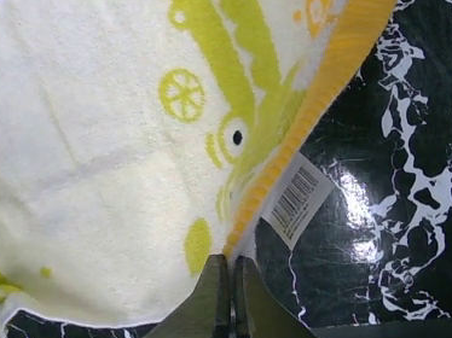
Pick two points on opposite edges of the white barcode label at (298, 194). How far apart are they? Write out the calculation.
Actual size ≈ 5.2 cm
Opposite edges: (274, 231), (317, 168)
Size in pixels = √((317 − 274)² + (231 − 168)²) = 76 px
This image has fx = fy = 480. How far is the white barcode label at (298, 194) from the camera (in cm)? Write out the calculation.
Distance = focal length × actual size ÷ size in pixels = 480 × 5.2 ÷ 76 = 32.8 cm
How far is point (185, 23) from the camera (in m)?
0.278
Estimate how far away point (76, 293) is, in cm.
38.0
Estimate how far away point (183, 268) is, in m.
0.350
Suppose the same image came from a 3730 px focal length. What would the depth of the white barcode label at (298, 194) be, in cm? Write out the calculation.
Distance = focal length × actual size ÷ size in pixels = 3730 × 5.2 ÷ 76 = 255.2 cm
